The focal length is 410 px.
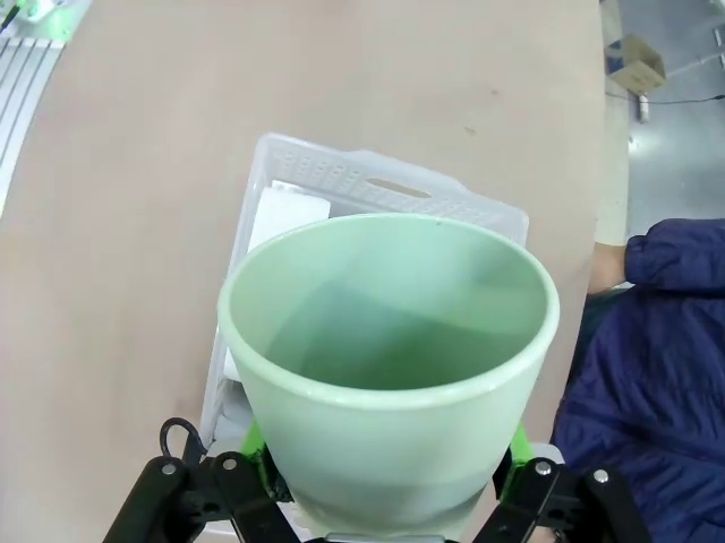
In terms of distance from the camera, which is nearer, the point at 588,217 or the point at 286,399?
the point at 286,399

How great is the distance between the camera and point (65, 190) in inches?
12.03

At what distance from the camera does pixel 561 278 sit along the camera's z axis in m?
0.356

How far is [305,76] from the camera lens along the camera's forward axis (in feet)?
1.089

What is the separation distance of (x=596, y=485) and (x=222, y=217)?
0.313 metres

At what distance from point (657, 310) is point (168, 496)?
458 millimetres

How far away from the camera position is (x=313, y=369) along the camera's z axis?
0.409 ft

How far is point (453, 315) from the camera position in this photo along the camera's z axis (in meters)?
0.118

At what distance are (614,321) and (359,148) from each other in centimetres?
31.0

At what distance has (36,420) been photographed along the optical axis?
0.297 m

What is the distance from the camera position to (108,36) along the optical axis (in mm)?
309

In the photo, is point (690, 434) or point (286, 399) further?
point (690, 434)

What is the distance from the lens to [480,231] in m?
0.104

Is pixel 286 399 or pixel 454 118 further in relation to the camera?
pixel 454 118

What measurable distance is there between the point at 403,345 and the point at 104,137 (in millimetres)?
339

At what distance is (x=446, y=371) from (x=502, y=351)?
27 millimetres

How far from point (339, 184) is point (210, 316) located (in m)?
0.152

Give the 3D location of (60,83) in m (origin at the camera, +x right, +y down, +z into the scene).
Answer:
(-0.295, -0.201, 0.300)

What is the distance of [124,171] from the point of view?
31.3 centimetres

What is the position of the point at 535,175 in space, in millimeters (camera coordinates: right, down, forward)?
(168, -102, 355)

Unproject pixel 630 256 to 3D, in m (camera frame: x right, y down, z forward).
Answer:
(0.288, -0.030, 0.368)
